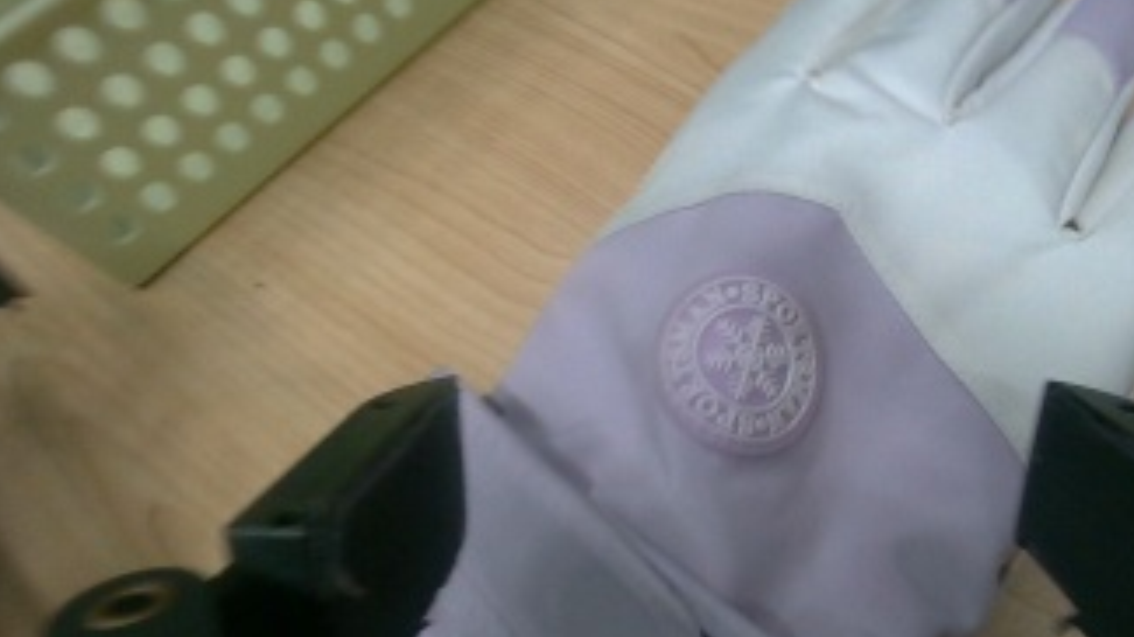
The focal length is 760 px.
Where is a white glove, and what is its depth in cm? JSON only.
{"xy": [901, 243], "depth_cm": 13.3}
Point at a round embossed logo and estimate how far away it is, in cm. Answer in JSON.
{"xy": [736, 348], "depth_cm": 12.0}
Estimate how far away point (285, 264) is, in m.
0.25
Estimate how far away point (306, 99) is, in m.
0.26
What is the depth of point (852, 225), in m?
0.13
